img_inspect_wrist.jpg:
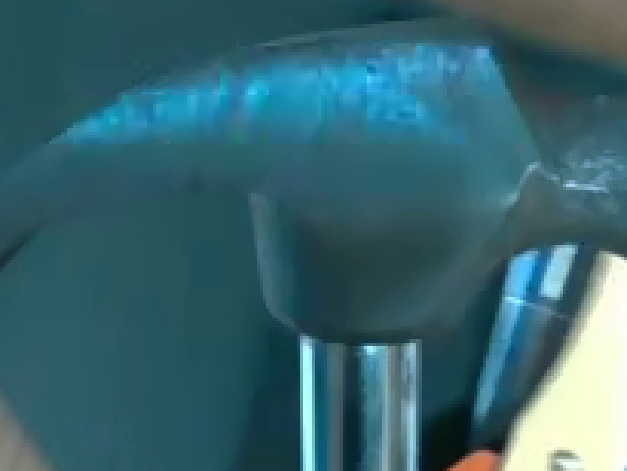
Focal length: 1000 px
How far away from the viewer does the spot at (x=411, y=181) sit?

0.068 m.

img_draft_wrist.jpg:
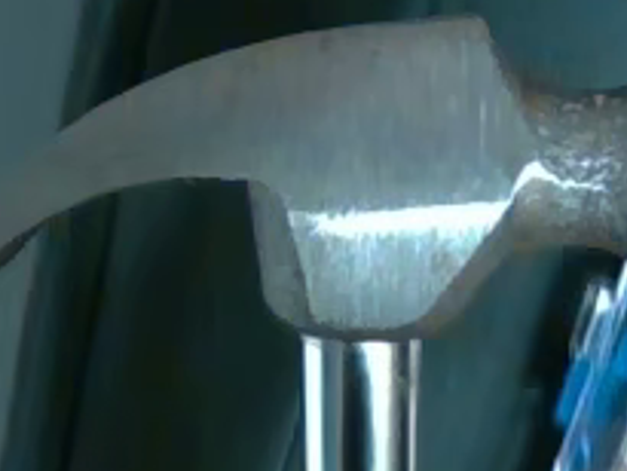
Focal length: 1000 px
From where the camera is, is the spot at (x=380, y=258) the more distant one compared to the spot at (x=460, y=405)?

No.

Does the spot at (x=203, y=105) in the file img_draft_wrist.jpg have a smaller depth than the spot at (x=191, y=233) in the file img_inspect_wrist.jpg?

Yes.

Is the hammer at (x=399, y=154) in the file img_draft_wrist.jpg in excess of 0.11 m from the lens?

No.

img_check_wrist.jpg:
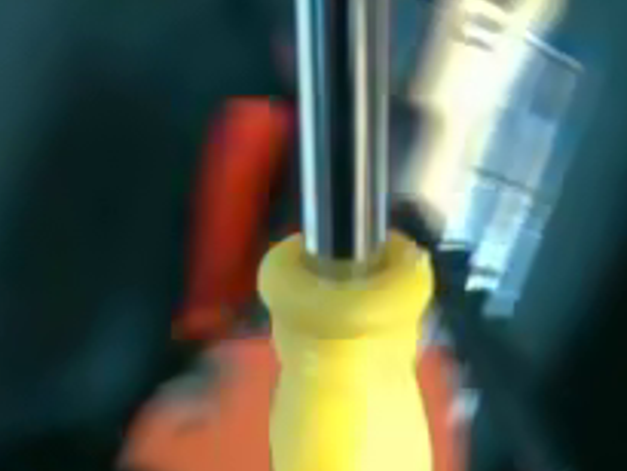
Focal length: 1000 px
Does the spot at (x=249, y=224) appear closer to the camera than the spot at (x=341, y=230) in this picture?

No.

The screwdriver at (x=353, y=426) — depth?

0.068 m.

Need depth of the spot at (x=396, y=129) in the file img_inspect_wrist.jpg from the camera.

0.068 m.

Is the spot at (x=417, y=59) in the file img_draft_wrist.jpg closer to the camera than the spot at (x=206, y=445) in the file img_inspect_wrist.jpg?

Yes.

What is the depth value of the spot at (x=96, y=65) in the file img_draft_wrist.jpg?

0.183 m.

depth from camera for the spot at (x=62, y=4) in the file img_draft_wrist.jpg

0.184 m.

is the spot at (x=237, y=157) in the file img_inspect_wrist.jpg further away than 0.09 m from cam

No.

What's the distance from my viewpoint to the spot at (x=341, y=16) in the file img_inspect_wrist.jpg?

0.350 m.

